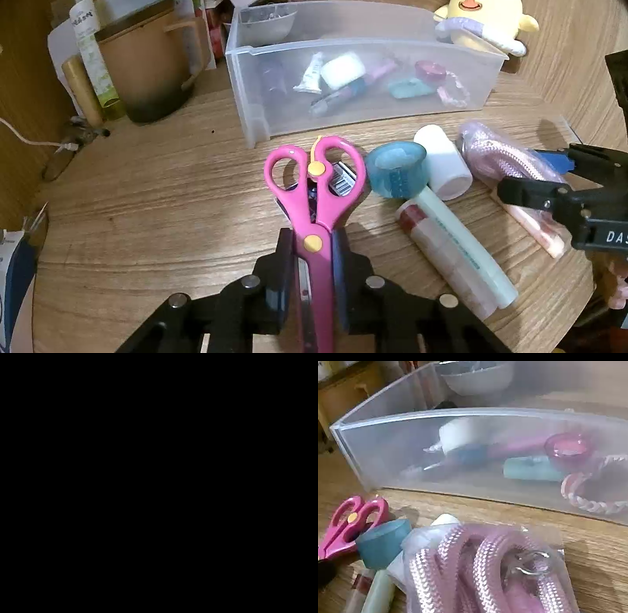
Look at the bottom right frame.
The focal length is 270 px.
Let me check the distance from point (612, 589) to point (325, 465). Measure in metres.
The distance is about 0.388 metres.

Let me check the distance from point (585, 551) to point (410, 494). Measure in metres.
The distance is about 0.153 metres.

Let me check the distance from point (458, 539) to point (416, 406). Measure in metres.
The distance is about 0.232 metres.

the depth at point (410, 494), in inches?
Roughly 9.3 inches.

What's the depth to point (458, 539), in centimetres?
11.4 centimetres, roughly.

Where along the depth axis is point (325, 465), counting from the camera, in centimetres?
36.1 centimetres from the camera.

